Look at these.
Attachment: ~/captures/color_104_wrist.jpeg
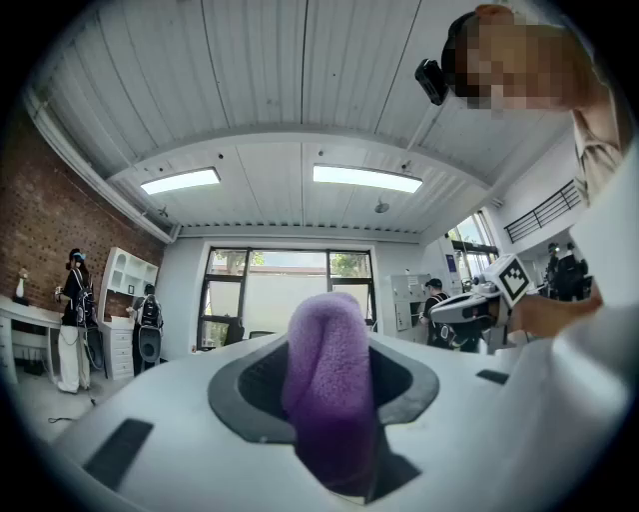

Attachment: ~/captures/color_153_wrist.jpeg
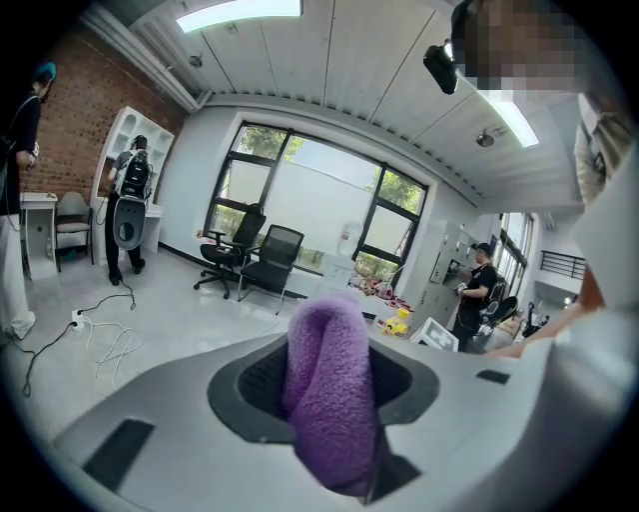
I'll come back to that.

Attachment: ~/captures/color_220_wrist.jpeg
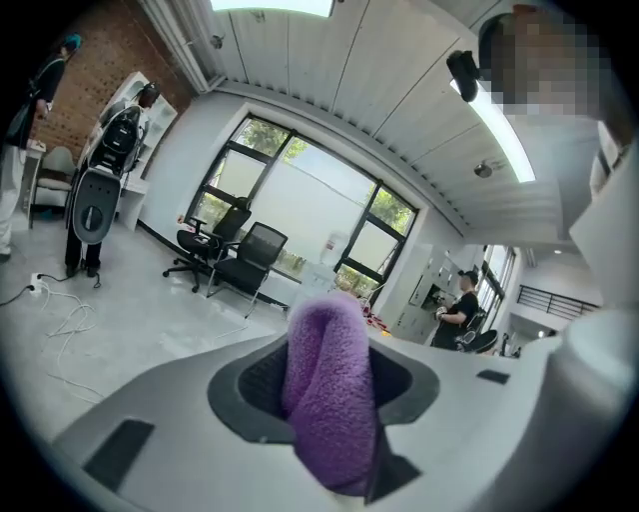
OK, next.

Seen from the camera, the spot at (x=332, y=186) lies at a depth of eight feet.
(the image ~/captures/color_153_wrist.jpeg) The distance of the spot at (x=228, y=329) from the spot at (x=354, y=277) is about six feet.
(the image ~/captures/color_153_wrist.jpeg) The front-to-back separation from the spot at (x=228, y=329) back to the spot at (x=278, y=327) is one foot.
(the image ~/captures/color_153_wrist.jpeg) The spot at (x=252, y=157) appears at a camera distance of seven feet.
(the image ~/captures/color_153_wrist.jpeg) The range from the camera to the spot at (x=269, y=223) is eight feet.
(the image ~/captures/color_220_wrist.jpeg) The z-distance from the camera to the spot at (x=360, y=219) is eight feet.
